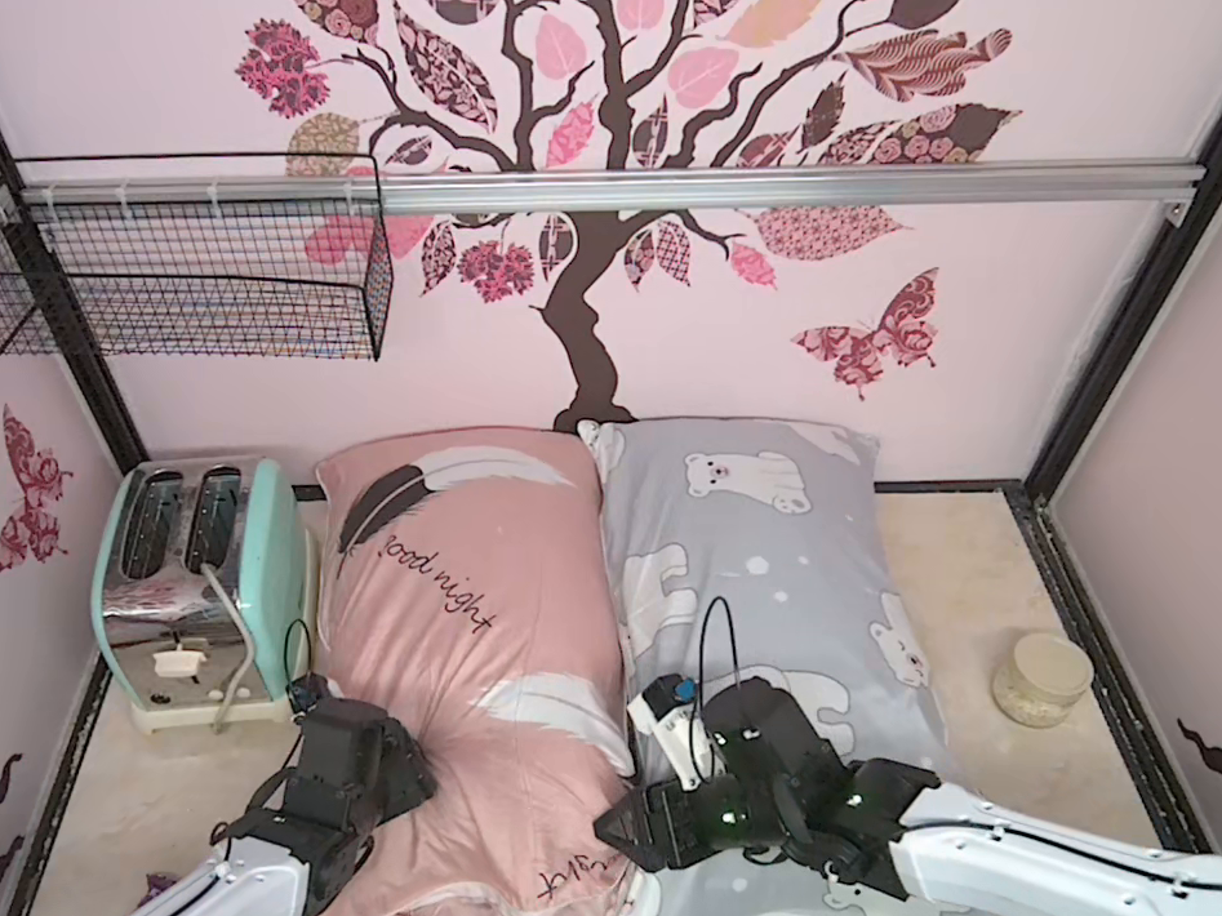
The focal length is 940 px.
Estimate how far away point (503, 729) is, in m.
0.852
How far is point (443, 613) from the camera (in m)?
0.933
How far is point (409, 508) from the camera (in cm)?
102.2
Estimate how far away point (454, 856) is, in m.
0.841
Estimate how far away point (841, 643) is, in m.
0.891
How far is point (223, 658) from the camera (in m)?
0.925
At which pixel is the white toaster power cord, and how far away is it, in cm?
(239, 679), 94.0 cm
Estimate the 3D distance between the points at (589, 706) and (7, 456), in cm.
65.2
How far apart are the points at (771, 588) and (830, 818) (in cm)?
32.4
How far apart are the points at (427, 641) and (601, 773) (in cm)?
22.0
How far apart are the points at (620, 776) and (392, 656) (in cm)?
25.5
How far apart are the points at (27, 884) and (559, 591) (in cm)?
62.7
